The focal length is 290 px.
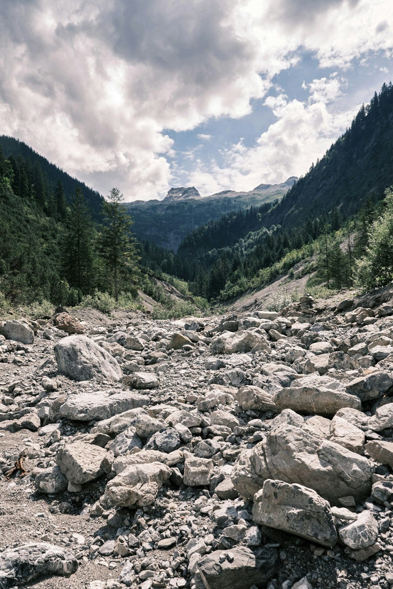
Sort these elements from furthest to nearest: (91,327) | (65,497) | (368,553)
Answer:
(91,327) → (65,497) → (368,553)

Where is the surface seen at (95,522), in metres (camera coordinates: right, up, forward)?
(-1.25, -2.83, 3.58)

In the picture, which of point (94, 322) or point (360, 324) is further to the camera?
point (94, 322)

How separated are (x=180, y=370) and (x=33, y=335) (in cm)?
762

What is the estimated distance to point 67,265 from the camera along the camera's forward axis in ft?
132

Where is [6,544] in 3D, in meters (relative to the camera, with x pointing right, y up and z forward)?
(-2.06, -2.71, 3.12)

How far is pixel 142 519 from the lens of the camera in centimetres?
339

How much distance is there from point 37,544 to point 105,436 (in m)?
2.15

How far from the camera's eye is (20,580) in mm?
2635

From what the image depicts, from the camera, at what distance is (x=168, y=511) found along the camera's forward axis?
3.56 m

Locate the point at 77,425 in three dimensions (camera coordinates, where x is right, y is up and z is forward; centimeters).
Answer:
(-244, -268, 590)

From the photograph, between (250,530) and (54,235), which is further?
(54,235)

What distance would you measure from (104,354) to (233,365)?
411 cm

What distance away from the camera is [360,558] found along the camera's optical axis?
239cm

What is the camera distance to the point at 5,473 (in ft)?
15.2

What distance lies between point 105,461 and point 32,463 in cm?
155

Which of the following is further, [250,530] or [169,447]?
[169,447]

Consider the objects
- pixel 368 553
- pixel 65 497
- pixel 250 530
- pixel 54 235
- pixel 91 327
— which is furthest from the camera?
pixel 54 235

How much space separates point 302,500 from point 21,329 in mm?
12837

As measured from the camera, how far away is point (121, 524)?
3484 mm

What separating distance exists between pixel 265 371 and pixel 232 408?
6.63ft

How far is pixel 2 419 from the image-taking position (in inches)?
250

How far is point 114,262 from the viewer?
3338cm
